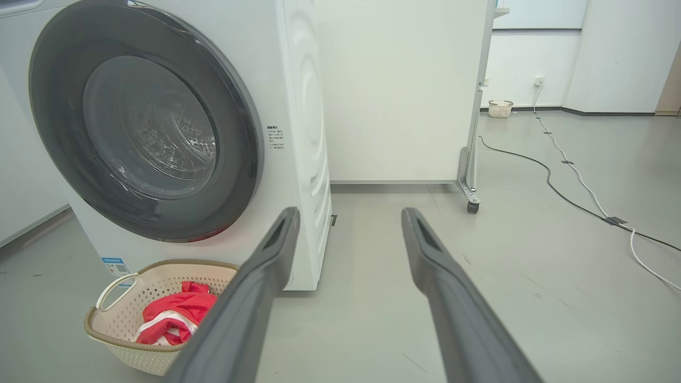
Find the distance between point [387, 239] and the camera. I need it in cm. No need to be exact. 85 cm
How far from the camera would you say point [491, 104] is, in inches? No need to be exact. 94 in
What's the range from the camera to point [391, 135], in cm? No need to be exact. 100 cm
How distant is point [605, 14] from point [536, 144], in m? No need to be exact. 1.55 m
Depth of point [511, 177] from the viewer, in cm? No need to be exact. 123 cm
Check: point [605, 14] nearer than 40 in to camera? Nope
